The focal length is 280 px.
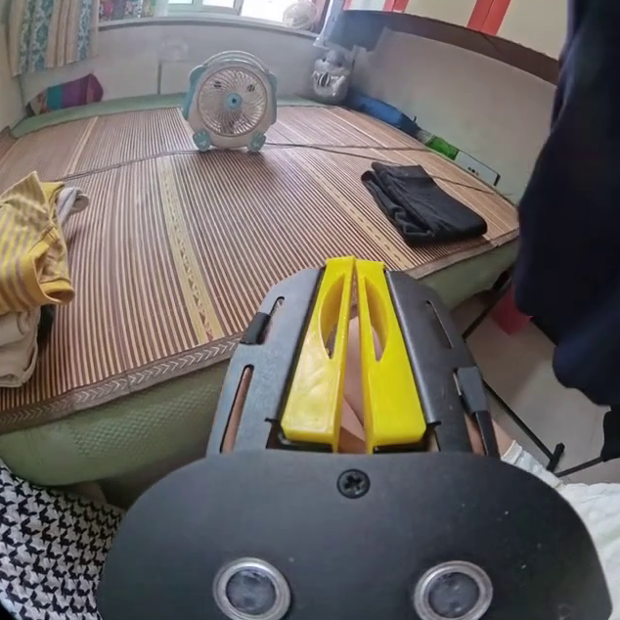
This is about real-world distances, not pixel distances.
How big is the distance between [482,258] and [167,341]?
3.310 feet

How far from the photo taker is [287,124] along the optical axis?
1330 mm

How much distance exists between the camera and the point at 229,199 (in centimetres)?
77.0

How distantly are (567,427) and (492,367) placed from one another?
0.65 m

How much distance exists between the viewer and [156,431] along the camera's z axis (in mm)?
424

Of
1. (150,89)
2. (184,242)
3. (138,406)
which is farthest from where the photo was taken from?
(150,89)

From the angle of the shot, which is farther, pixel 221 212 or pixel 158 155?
pixel 158 155

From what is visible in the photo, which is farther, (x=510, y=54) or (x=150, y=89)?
(x=150, y=89)

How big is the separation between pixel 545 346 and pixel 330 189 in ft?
5.91

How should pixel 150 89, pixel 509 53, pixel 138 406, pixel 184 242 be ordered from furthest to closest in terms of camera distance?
1. pixel 150 89
2. pixel 509 53
3. pixel 184 242
4. pixel 138 406

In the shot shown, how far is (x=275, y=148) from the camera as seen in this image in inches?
42.67

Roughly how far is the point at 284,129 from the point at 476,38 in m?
1.24

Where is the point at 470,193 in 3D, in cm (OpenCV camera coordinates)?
(83.5, -60.6, 118.8)

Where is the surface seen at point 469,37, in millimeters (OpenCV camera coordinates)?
(844, -1538, 870)

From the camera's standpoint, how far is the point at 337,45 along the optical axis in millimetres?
1580

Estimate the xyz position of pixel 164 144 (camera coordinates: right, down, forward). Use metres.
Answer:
(-0.640, -0.657, 0.947)

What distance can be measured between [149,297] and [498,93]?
7.342 ft

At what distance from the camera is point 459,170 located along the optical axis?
1385mm

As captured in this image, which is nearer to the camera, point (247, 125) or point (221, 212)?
point (221, 212)

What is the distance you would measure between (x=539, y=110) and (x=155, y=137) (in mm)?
2219

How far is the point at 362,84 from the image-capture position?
2001 mm

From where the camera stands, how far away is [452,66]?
4.384 ft

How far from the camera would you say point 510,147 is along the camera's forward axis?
130.5 centimetres
